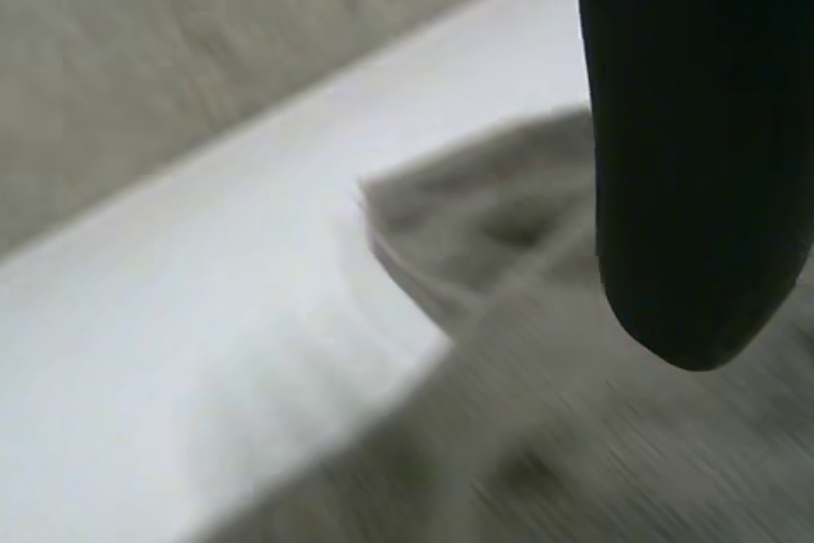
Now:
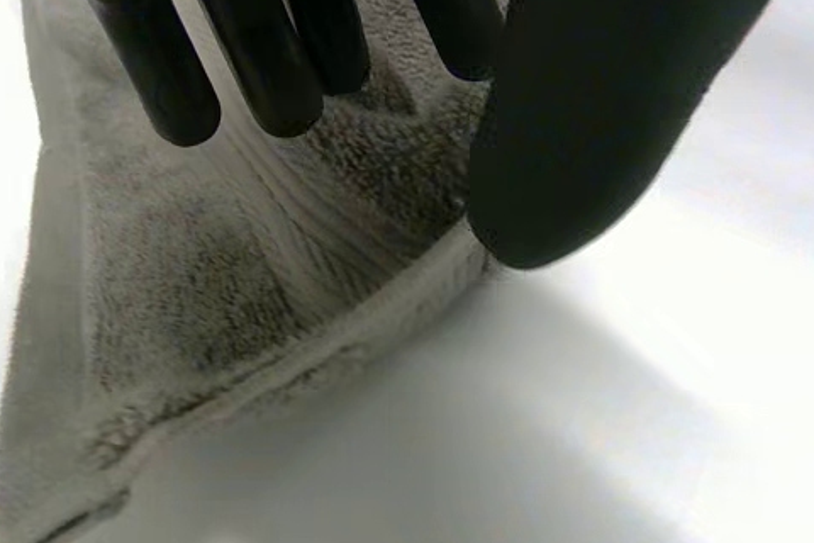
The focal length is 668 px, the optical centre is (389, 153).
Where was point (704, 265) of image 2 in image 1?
out of view
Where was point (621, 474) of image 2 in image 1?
out of view
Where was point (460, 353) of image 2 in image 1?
out of view
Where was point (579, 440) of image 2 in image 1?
out of view
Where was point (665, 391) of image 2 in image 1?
out of view
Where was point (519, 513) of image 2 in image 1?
out of view
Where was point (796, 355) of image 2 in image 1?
out of view
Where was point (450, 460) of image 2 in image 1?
out of view
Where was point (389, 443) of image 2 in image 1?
out of view
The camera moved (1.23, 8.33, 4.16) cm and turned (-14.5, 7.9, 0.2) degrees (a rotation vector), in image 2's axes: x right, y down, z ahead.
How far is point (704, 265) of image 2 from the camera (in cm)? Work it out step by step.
Same point in image 1: out of view, so can't triangulate
Depth ≈ 18.3 cm
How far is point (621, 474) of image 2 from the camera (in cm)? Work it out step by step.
Same point in image 1: out of view, so can't triangulate
Depth ≈ 15.3 cm
